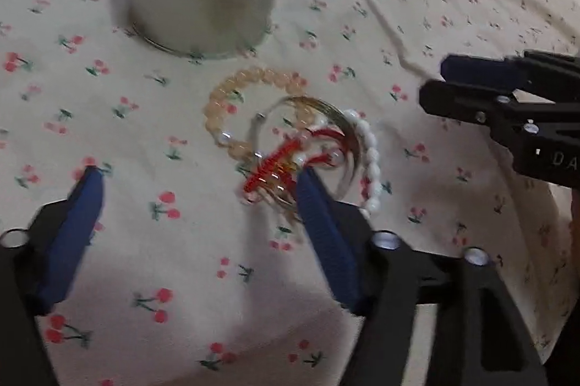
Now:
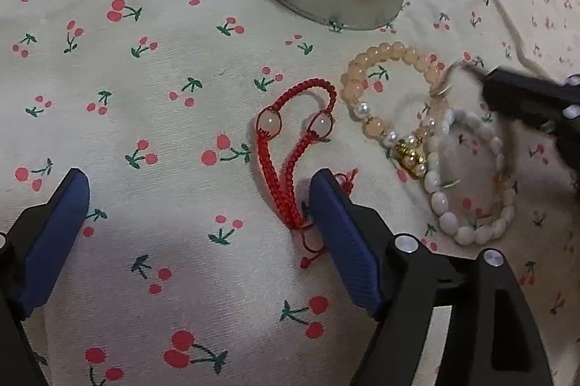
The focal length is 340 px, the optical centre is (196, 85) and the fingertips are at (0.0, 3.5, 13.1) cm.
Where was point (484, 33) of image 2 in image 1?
[359, 44]
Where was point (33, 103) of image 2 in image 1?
out of view
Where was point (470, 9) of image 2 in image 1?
[344, 23]
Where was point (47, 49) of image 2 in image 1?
out of view
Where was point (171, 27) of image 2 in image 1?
[52, 74]
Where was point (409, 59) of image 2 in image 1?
[269, 80]
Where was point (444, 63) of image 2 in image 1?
[308, 79]
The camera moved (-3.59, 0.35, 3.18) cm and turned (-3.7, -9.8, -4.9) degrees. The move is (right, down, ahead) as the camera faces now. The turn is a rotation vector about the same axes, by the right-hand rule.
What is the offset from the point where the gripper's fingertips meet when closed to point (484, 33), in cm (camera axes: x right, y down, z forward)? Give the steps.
In image 1: (359, 44)
Lens distortion: too large to triangulate
Estimated depth ~ 15.7 cm
Right of the camera ~ 18.4 cm
Down from the camera ~ -3.3 cm
Offset = (right, down, depth) - fingertips = (18.4, -3.3, 15.7) - (0.0, 3.5, 13.1) = (18.4, -6.8, 2.6) cm
Would closing now pinch that exact spot? no
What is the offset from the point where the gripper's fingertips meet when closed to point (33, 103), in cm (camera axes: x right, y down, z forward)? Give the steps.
In image 1: out of view, so can't triangulate
Estimated depth ~ 14.5 cm
Right of the camera ~ -7.6 cm
Down from the camera ~ 0.8 cm
Offset = (right, down, depth) - fingertips = (-7.6, 0.8, 14.5) - (0.0, 3.5, 13.1) = (-7.6, -2.7, 1.4) cm
Would closing now pinch that exact spot? no
